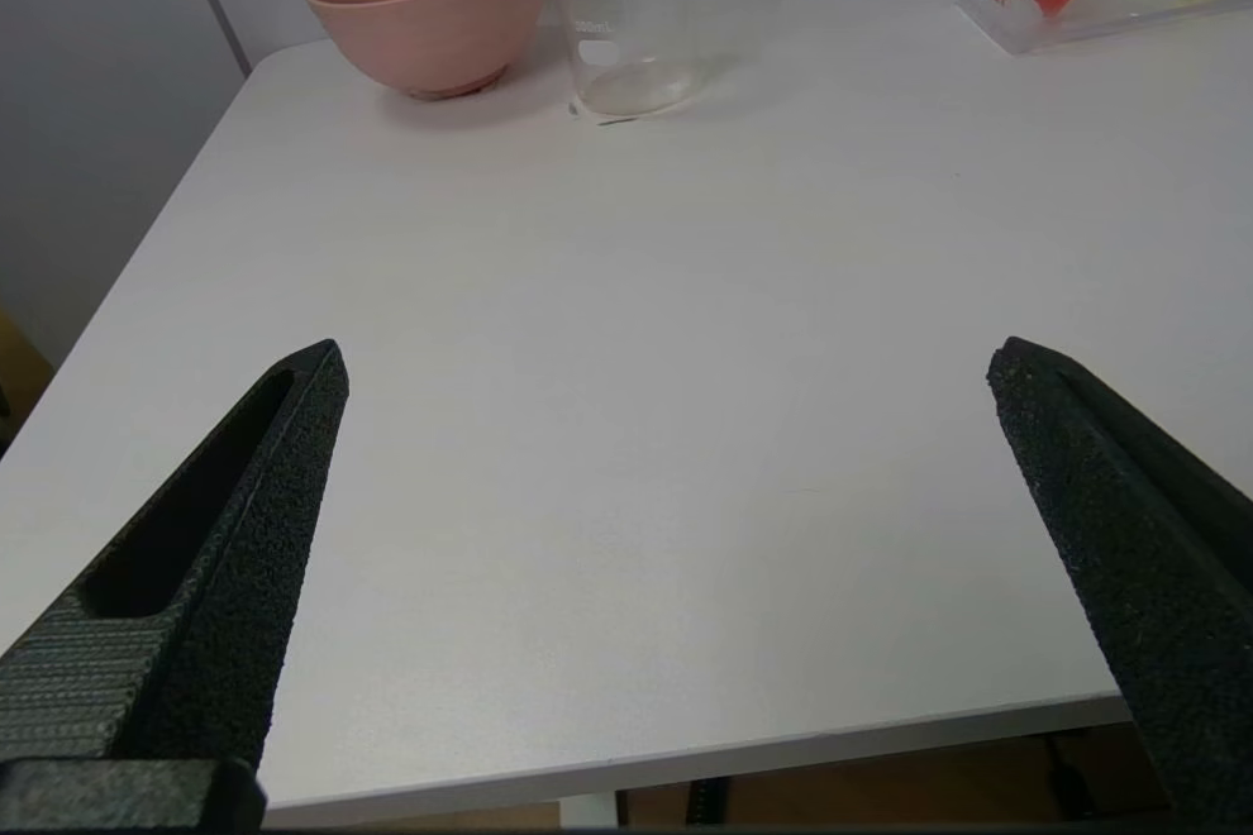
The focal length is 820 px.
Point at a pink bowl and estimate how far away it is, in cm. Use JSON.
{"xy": [428, 5], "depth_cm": 44.7}
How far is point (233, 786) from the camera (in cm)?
6.1
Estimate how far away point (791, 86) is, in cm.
43.9
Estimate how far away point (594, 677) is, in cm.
23.0
